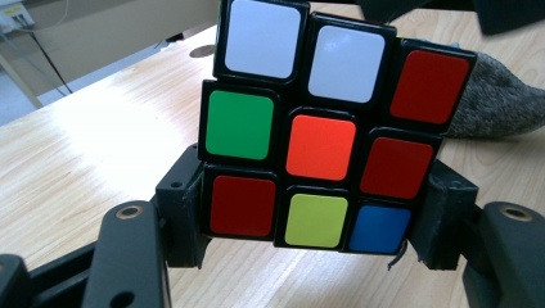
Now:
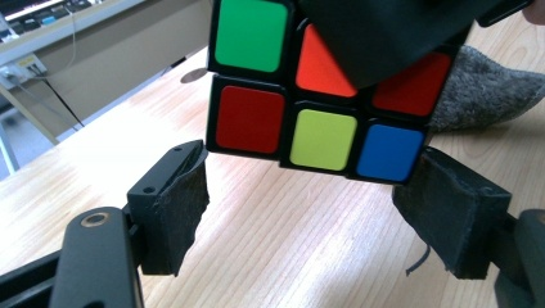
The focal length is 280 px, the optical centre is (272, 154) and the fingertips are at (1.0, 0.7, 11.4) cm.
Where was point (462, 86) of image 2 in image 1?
[483, 96]
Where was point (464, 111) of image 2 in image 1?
[483, 120]
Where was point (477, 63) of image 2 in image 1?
[500, 76]
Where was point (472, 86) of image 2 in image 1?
[493, 98]
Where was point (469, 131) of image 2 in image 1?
[483, 140]
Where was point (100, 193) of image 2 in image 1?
[94, 163]
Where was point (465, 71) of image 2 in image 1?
[488, 82]
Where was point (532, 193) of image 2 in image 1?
[539, 202]
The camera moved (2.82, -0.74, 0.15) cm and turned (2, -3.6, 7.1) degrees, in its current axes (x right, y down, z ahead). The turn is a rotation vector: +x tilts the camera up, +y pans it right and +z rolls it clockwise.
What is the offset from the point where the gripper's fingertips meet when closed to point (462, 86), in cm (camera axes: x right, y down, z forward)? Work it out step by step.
Match in image 1: (483, 96)
Lens distortion: small
Corrected for the turn = (483, 96) rotated by (-2, 3.6, -7.1) degrees = (501, 76)
Disparity in x = 501 - 462 = 39 px
Pixels from centre = 501 - 272 = 229 px
Depth = (focal length × move right - pixels from centre × move ahead) / disparity = (280 × 2.82 - 229 × 0.15) / 39 = (789.6 - 34.35) / 39 = 755.25 / 39 = 19.4 cm
Right of the camera = (x - centre x) × depth / focal length = (462 - 272) × 19.4 / 280 = 13.2 cm
Down from the camera = (y - centre y) × depth / focal length = (86 - 154) × 19.4 / 280 = -4.7 cm
From the fingertips = (right, down, depth) - fingertips = (13.2, -4.7, 19.4) - (1.0, 0.7, 11.4) = (12.2, -5.4, 8.0) cm
If I closed now, would that point be between the fingertips? no
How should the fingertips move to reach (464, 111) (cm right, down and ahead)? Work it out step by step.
Match in image 1: (483, 120)
Lens distortion: small
Corrected for the turn = (483, 120) rotated by (-2, 3.6, -7.1) degrees = (505, 100)
Disparity in x = 505 - 464 = 41 px
Pixels from centre = 505 - 272 = 233 px
Depth = (focal length × move right - pixels from centre × move ahead) / disparity = (280 × 2.82 - 233 × 0.15) / 41 = (789.6 - 34.95) / 41 = 754.65 / 41 = 18.4 cm
Right of the camera ≈ 12.8 cm
Down from the camera ≈ -2.9 cm
From the fingertips = (right, down, depth) - fingertips = (12.8, -2.9, 18.4) - (1.0, 0.7, 11.4) = (11.8, -3.6, 7.0) cm
If I closed now, would that point be between the fingertips? no
